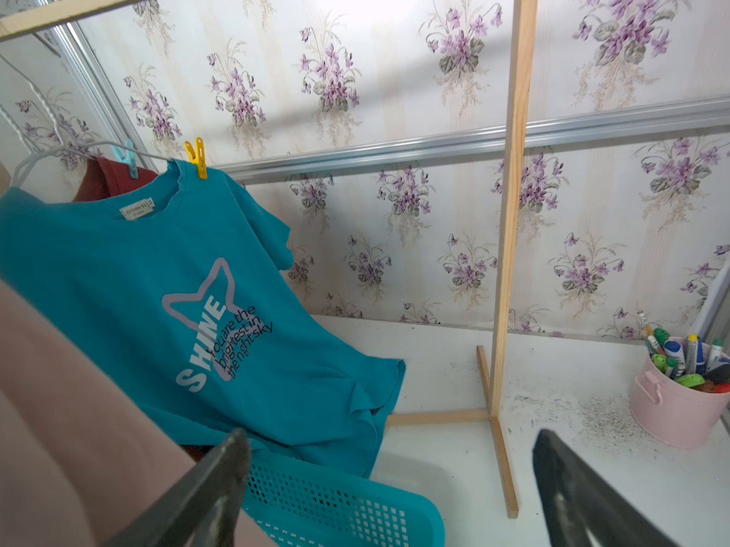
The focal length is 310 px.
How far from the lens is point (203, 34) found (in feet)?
1.977

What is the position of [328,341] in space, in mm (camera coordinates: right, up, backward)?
(-73, -133, -656)

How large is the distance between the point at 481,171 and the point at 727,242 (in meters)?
0.402

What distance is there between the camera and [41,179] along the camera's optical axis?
65.9cm

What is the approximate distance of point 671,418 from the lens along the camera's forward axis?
1.281ft

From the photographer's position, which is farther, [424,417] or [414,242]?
[414,242]

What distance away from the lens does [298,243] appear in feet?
2.588

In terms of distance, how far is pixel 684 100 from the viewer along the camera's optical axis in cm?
38.3

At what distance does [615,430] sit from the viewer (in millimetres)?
445

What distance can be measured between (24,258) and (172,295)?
0.440 feet

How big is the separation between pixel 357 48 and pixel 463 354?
1.868 ft

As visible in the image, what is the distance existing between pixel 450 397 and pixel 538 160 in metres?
0.420

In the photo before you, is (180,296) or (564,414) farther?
(564,414)

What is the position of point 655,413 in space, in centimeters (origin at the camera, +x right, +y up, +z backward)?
(41.4, -18.6, -40.7)

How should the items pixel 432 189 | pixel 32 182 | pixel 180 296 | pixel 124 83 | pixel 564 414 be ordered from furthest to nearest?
1. pixel 124 83
2. pixel 32 182
3. pixel 432 189
4. pixel 564 414
5. pixel 180 296

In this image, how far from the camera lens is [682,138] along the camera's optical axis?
1.339 ft

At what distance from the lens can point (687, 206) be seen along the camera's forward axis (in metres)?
0.445

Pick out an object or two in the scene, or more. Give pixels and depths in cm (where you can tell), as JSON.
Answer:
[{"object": "light blue pin", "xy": [125, 158]}, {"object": "wooden rack", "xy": [510, 237], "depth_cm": 32.4}, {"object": "yellow pin", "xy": [196, 156], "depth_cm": 49.0}, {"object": "turquoise t-shirt", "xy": [136, 265], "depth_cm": 38.1}]
